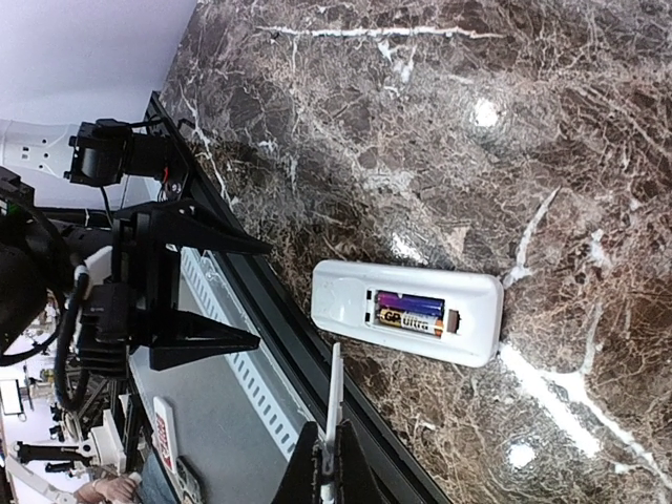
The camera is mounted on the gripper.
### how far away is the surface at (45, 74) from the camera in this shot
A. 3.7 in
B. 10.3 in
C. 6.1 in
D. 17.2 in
D

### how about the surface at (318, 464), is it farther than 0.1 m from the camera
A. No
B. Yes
A

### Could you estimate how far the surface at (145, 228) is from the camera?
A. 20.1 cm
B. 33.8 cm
A

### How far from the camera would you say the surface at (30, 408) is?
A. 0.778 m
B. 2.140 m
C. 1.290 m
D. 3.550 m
B

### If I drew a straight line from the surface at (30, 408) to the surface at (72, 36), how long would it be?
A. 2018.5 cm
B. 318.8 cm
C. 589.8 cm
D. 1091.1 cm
B

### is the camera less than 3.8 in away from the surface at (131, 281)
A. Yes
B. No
B

